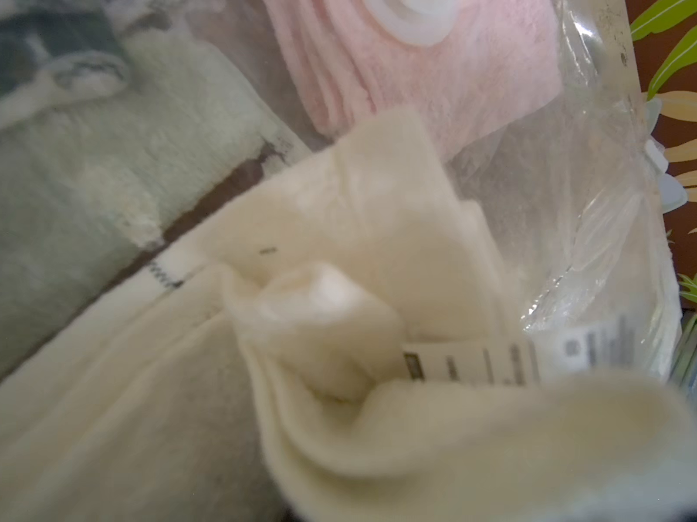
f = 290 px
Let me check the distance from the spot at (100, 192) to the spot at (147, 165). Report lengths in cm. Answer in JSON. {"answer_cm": 1.2}
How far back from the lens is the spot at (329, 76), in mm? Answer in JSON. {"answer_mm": 105}
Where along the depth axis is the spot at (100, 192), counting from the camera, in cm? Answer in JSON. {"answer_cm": 7.2}
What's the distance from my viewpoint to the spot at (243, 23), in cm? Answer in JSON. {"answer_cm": 9.3}
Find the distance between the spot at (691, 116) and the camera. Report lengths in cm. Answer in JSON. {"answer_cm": 39.0}
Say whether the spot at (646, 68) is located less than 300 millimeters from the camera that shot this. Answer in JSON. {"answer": false}
